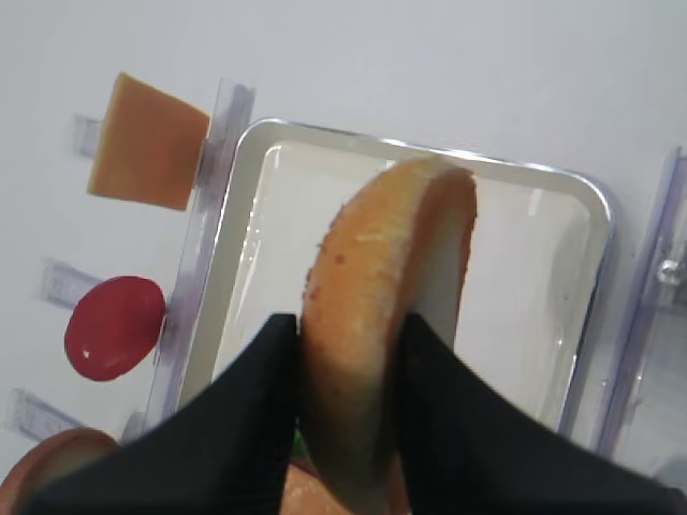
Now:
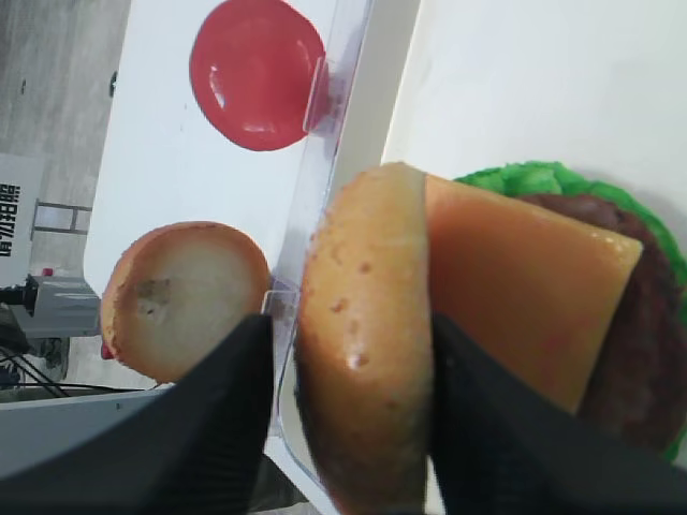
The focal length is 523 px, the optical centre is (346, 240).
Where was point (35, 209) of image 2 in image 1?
out of view
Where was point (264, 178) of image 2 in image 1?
hidden
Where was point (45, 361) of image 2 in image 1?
out of view
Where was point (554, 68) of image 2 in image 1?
hidden
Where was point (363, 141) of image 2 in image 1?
[197, 368]
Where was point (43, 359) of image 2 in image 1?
out of view
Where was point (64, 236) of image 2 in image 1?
out of view
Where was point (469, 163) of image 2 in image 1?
hidden
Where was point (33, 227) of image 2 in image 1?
out of view
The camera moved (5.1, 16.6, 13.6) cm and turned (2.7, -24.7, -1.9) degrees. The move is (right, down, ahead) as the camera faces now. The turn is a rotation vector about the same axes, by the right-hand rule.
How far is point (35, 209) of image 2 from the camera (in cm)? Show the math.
Same point in image 1: out of view, so can't triangulate
Depth by eye ≈ 239.0 cm
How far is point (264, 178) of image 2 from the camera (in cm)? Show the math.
Same point in image 1: hidden, so can't triangulate
Depth by eye ≈ 36.7 cm
